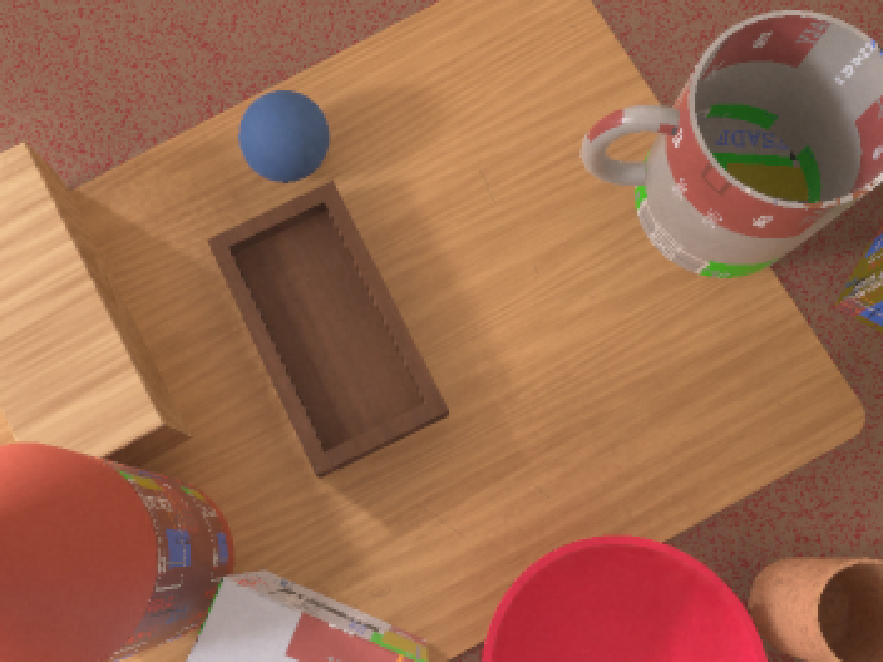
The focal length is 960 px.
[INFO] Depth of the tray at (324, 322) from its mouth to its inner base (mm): 11
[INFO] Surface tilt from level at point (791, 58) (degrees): 90
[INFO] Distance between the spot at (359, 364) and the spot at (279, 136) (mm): 102
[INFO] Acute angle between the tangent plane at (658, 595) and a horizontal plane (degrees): 30
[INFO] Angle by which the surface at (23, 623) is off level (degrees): 63
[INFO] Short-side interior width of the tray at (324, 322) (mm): 46
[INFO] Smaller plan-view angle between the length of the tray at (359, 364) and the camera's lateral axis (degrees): 63
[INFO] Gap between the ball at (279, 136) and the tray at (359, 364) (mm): 8
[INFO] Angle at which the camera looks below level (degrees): 77
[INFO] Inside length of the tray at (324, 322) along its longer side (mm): 98
